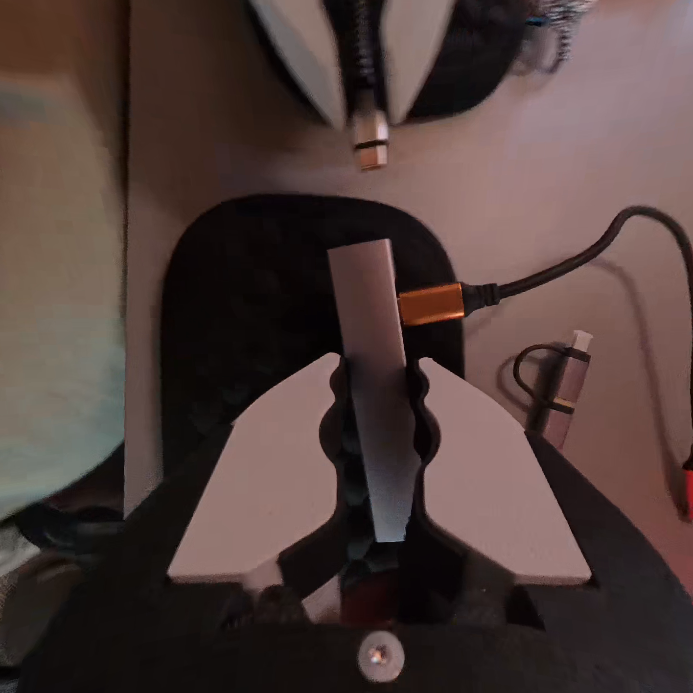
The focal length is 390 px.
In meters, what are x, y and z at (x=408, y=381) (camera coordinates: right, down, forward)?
(0.022, 0.013, 0.131)

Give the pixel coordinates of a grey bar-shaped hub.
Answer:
[365,311]

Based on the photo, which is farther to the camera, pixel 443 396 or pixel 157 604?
pixel 443 396

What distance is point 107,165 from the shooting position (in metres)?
0.18

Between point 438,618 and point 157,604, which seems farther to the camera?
point 438,618

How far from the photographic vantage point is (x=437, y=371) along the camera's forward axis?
114 mm

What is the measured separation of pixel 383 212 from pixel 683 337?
0.591 ft

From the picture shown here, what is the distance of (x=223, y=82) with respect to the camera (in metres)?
0.19

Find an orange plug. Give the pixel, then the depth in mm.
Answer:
[429,304], 131 mm

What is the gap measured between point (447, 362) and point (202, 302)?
0.10 meters

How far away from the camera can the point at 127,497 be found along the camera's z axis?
167 mm

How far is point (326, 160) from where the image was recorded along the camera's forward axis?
0.628ft

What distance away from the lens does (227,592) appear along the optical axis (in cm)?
5.9

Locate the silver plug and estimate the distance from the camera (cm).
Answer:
(370, 141), 12.8 cm

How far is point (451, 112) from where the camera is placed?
198mm

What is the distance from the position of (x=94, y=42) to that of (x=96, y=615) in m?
0.21

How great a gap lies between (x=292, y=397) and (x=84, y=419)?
0.15m

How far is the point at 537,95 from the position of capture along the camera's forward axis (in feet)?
0.68

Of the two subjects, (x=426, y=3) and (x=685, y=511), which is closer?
(x=426, y=3)

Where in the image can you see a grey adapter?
(564,393)

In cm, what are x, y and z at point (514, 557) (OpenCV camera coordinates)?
(2.8, 3.6, 6.0)
